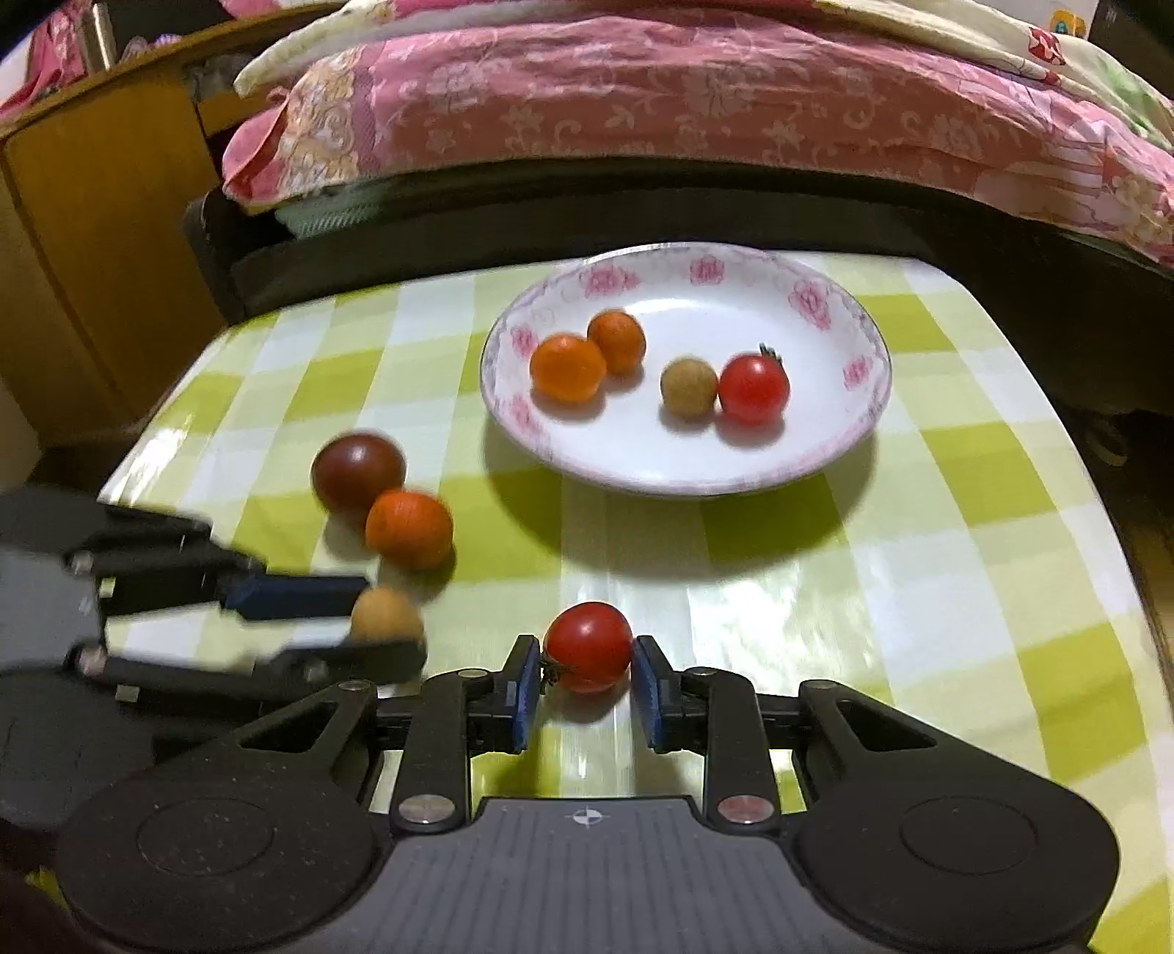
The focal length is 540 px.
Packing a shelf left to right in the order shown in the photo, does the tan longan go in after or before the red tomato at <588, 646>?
before
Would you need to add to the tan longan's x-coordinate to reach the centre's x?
yes
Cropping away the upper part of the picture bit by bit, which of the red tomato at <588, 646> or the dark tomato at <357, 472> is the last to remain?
the red tomato
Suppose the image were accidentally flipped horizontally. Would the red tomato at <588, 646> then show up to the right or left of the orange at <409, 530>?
left
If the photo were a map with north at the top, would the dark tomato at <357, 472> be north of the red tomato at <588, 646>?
yes
